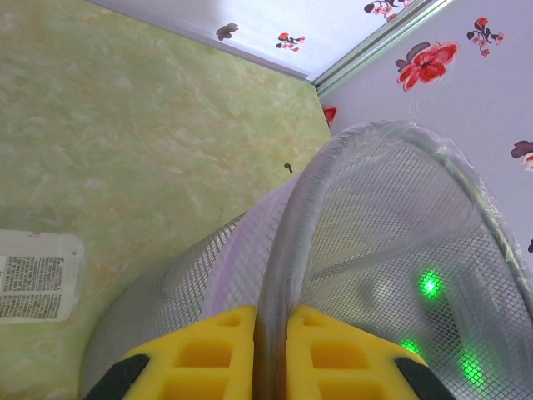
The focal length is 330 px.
Q: Distance between end-effector fingertips and the white printed label near 33,275?
A: about 21.3 cm
